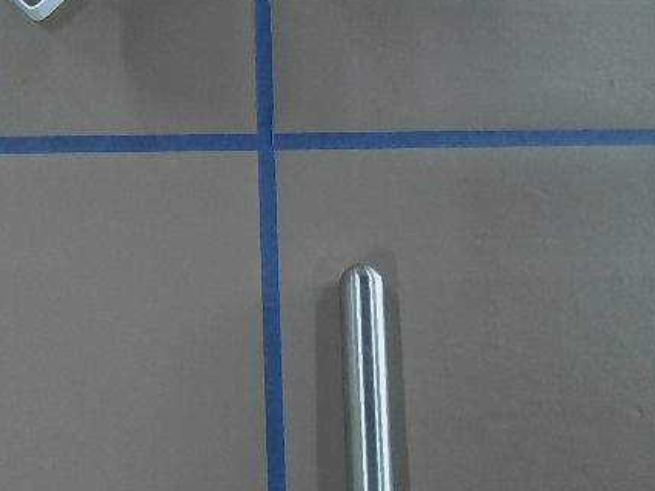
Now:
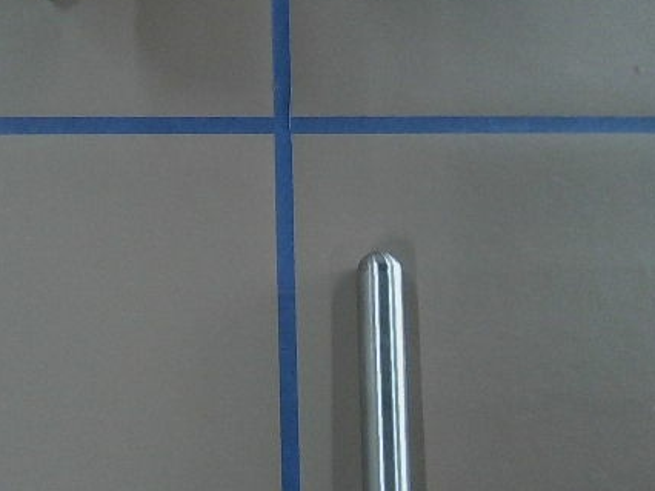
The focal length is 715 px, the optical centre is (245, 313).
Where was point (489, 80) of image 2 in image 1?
[467, 96]
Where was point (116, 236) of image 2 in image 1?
[104, 251]
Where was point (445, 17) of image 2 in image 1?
[423, 35]
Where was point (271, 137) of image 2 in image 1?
[255, 154]
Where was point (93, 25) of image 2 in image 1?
[80, 47]
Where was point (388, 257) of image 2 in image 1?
[369, 270]
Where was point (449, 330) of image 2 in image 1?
[431, 340]
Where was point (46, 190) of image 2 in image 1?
[36, 207]
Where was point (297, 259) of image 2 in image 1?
[281, 272]
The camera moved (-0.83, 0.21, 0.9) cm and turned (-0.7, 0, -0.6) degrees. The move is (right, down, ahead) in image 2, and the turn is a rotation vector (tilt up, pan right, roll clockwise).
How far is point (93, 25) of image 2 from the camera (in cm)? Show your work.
Match in image 1: (80, 47)
Lens distortion: small
Without the rotation = (80, 47) rotated by (0.7, 0, 0.6) degrees = (82, 35)
Disparity in x = 82 - 93 = -11 px
Pixels from centre = 82 - 245 = -163 px
Depth = (focal length * move right - pixels from centre * move ahead) / disparity = (715 * (-0.83) - (-163) * 0.9) / (-11) = (-593.45 - (-146.7)) / (-11) = -446.75 / (-11) = 40.6 cm
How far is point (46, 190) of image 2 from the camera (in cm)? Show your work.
Match in image 1: (36, 207)
Lens distortion: small
Without the rotation = (36, 207) rotated by (0.7, 0, 0.6) degrees = (37, 196)
Disparity in x = 37 - 46 = -9 px, too small to triangulate
Estimated depth ≈ 39.0 cm
